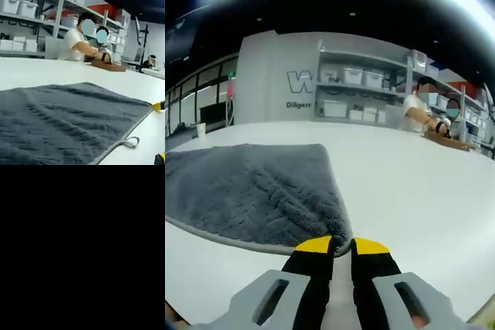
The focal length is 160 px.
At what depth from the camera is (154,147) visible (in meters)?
0.291

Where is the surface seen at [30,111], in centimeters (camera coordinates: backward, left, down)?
(-33.6, 11.4, 6.4)

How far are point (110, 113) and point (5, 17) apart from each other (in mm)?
2891

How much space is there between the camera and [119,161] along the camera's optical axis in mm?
235

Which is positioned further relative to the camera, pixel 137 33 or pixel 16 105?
pixel 137 33

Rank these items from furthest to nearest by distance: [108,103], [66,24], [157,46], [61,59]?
[157,46] > [66,24] > [61,59] > [108,103]

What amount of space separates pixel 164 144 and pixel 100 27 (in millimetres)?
2498

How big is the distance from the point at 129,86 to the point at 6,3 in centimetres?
201.7

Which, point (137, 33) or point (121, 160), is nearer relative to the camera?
point (121, 160)

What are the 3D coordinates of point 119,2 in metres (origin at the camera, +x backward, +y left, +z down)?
(-4.846, -1.289, -2.649)

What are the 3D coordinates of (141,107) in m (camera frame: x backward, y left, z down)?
(-0.535, -0.208, 0.085)

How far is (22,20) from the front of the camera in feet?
9.221

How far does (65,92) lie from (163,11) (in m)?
5.755

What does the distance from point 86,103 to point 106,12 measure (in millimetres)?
3935

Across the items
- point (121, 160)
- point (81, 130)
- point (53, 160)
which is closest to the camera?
point (53, 160)

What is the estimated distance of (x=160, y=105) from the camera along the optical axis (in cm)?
52.6

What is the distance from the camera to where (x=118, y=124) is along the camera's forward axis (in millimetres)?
366

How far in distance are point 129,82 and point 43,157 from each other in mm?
931

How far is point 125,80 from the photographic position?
1.102 metres

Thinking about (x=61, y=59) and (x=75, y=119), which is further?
(x=61, y=59)

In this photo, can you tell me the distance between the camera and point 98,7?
4.688m

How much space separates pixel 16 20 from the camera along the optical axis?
2.765 metres

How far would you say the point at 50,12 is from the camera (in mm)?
3319
